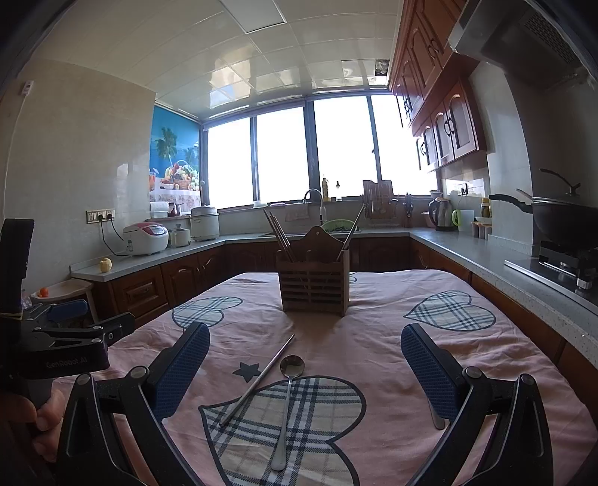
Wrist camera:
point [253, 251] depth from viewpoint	169.3 cm
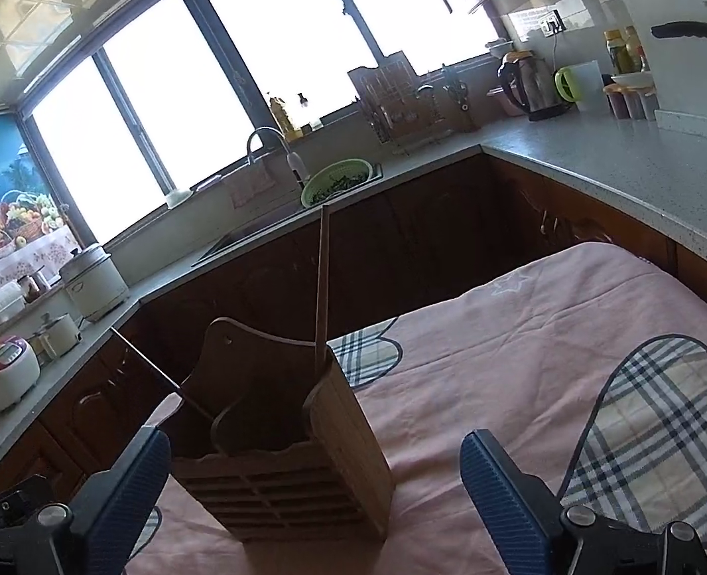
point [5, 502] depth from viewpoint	13.1 cm
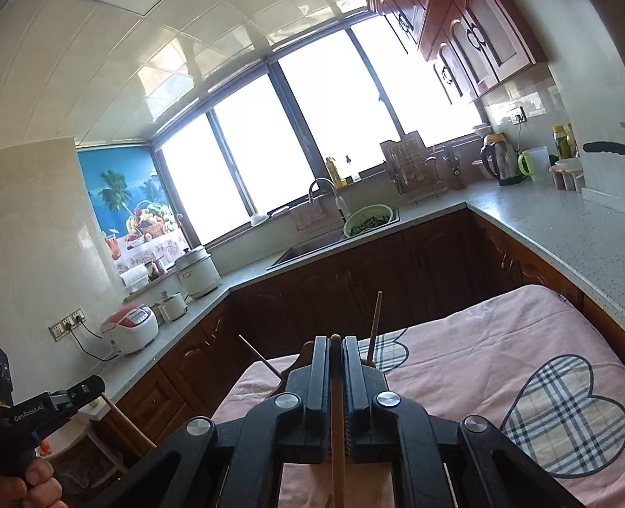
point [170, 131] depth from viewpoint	209.5 cm
